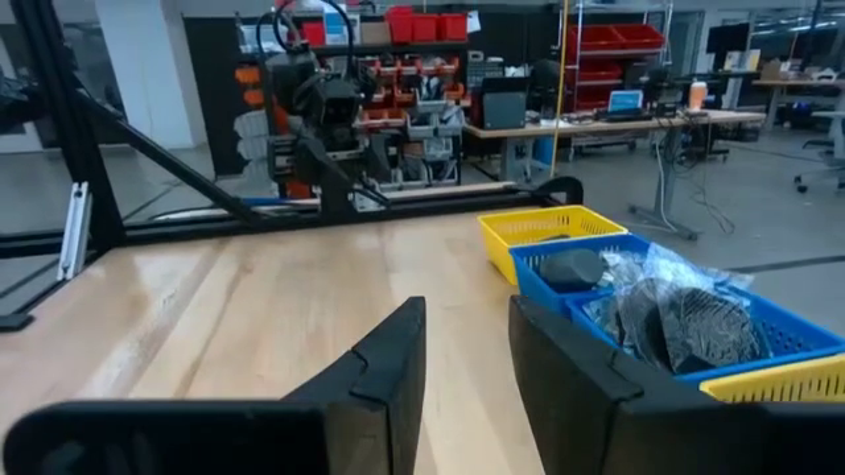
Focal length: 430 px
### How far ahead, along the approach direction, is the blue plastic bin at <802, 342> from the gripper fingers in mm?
165mm.

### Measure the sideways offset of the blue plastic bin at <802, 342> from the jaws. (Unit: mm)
263mm to the right.

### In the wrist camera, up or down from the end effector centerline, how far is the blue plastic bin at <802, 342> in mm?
121mm down.

